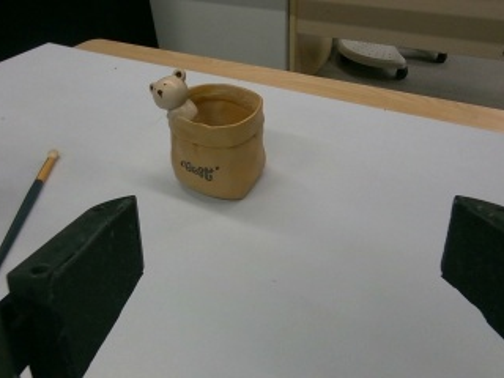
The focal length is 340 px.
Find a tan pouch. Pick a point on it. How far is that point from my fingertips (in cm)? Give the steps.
Where the fingertips would meet: pixel (287, 208), depth: about 11.2 cm
Tan pouch: pixel (218, 155), depth: about 26.5 cm
Forward = object depth - fingertip depth = 26.5 - 11.2 = 15.3 cm
Right of the fingertips: about -4.2 cm
Down from the fingertips: about -3.2 cm
Straight-line distance = sqrt(forward^2 + right^2 + down^2) = sqrt(15.3^2 + (-4.2)^2 + (-3.2)^2) = 16.2 cm
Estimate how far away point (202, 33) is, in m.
1.60
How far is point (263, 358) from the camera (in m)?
0.20
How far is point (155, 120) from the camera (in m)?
0.41
